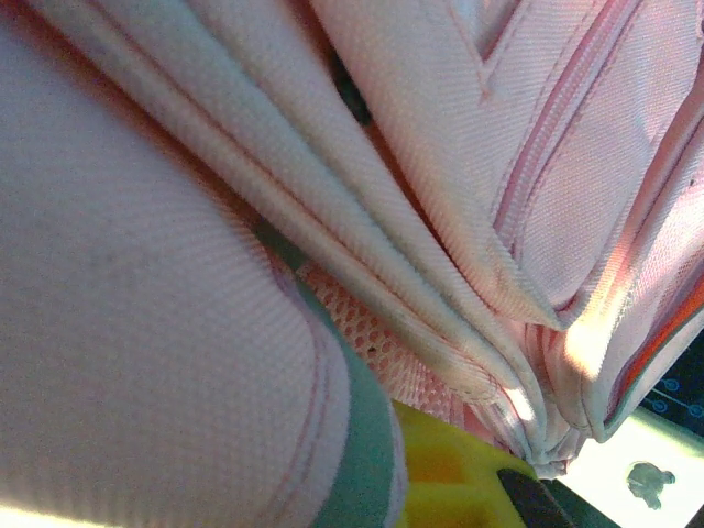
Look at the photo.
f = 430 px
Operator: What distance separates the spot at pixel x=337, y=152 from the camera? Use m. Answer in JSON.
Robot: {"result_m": 0.080}
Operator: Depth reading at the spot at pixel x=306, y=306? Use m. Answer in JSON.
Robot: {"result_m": 0.074}
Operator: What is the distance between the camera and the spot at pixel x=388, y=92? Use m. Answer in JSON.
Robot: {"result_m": 0.084}
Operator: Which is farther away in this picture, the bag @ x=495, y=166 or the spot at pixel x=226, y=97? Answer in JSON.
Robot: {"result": "bag @ x=495, y=166"}
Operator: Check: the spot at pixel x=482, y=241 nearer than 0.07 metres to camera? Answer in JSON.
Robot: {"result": false}
